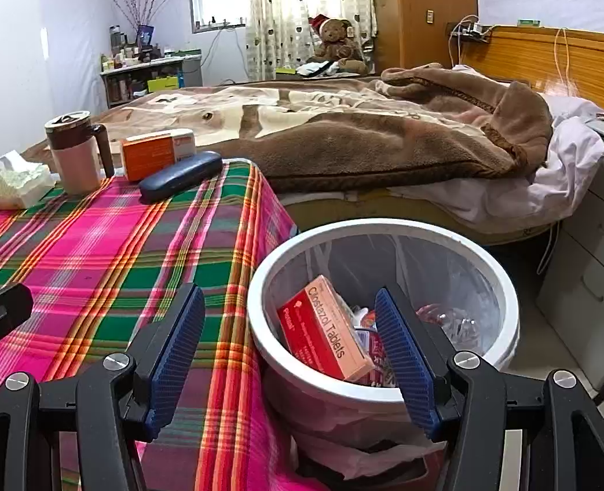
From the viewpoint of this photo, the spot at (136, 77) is 90 in away.
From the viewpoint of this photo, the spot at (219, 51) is 98 in away.
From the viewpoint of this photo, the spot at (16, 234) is 16 in away.
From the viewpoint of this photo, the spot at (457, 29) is 63 in away.
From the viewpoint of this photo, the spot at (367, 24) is 91 in away.
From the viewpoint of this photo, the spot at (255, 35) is 94 in away.
